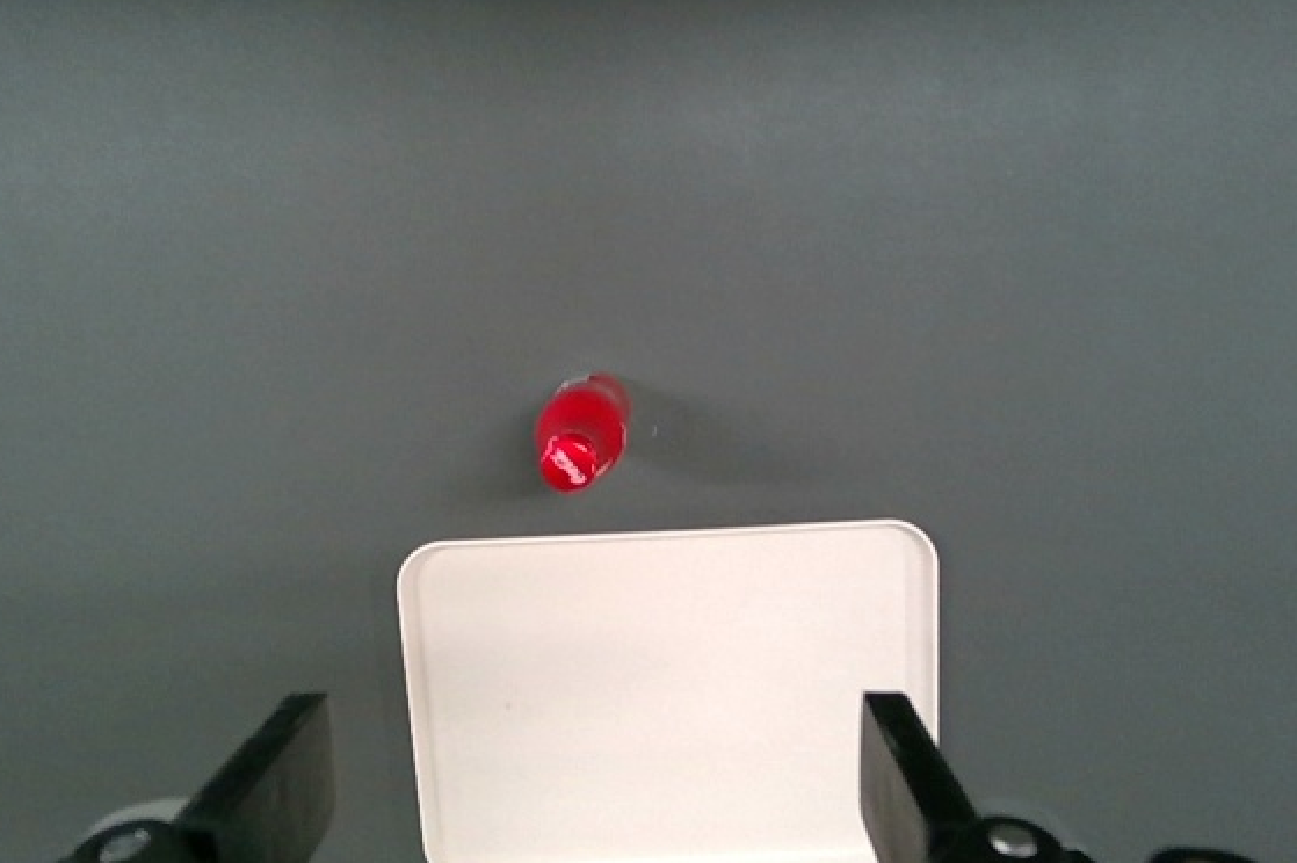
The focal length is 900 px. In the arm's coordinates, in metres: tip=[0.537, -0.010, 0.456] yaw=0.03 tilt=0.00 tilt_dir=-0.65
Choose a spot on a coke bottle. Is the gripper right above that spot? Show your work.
Coke bottle: pixel (583, 434)
Going straight down, the gripper lands at: (632, 392)
Offset right in the picture ≈ -0.023 m
Offset up in the picture ≈ -0.004 m
Picture right, in the arm's axes = (cos(yaw), sin(yaw)) = (cos(0.03), sin(0.03)) = (1.000, 0.030)
Picture up, in the arm's axes = (-sin(yaw), cos(yaw)) = (-0.030, 1.000)
Move = offset right · picture right + offset up · picture up = -0.023 · (1.000, 0.030) + (-0.004) · (-0.030, 1.000) = (-0.023, -0.005) m
New position = tip + move = (0.537, -0.010) + (-0.023, -0.005) = (0.514, -0.015) m
Distance to move = √((-0.023)² + (-0.005)²) = 0.024 m
Lined up (within 0.02 m)? 0.024 ≥ 0.02, so no
